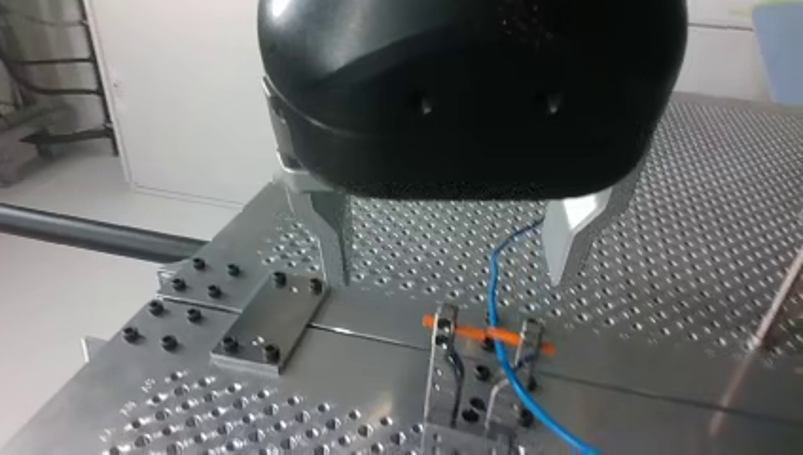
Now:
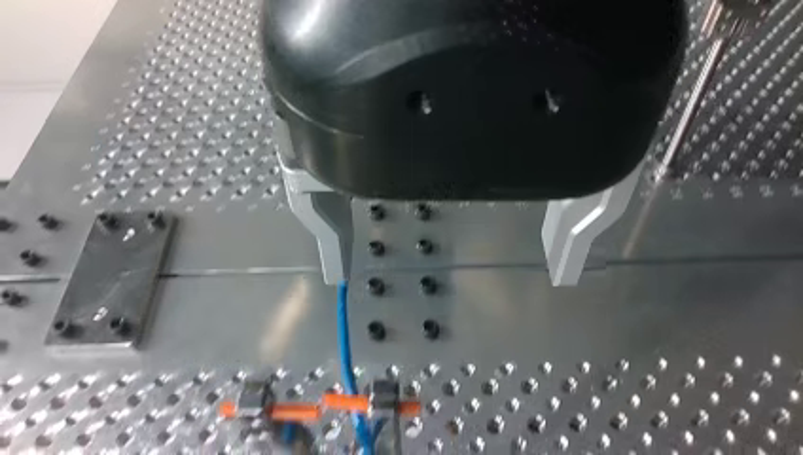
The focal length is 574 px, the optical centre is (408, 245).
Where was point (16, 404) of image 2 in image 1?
[178, 391]
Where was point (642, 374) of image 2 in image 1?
out of view
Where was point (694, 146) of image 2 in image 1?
[788, 327]
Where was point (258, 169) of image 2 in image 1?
[399, 268]
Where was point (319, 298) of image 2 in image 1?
hidden
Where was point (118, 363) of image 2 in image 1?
[263, 379]
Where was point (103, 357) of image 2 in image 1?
[252, 372]
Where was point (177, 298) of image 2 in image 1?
[317, 344]
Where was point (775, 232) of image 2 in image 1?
out of view
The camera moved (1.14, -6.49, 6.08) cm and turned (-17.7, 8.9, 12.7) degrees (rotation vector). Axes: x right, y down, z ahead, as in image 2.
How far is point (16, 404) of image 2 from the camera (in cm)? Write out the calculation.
Same point in image 1: (178, 391)
Lens distortion: small
Corrected for the turn = (178, 391) rotated by (17.7, -8.9, -12.7) degrees = (101, 274)
Disparity in y = 274 - 404 = -130 px
Pixels from centre = 274 - 245 = 29 px
Depth = (focal length * move down - pixels from centre * move ahead) / disparity = (574 * (-6.49) - 29 * 6.08) / (-130) = (-3725.26 - 176.32) / (-130) = -3901.58 / (-130) = 30.0 cm
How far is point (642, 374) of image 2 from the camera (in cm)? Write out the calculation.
Same point in image 1: out of view, so can't triangulate
Depth by eye ≈ 29.8 cm
